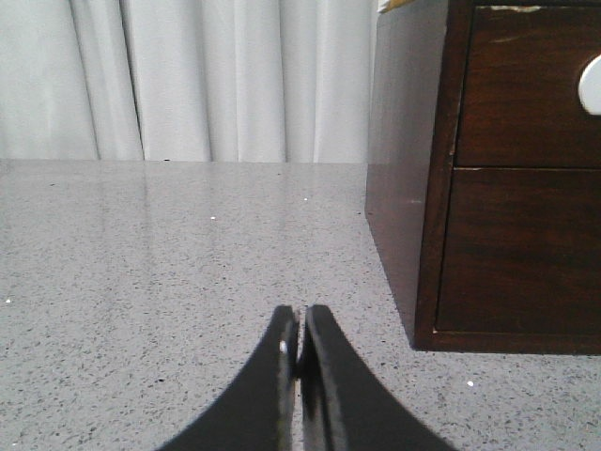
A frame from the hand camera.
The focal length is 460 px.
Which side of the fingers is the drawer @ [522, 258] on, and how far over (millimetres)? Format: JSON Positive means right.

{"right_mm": 128}

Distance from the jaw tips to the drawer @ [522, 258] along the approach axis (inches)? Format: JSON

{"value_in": 5.4}

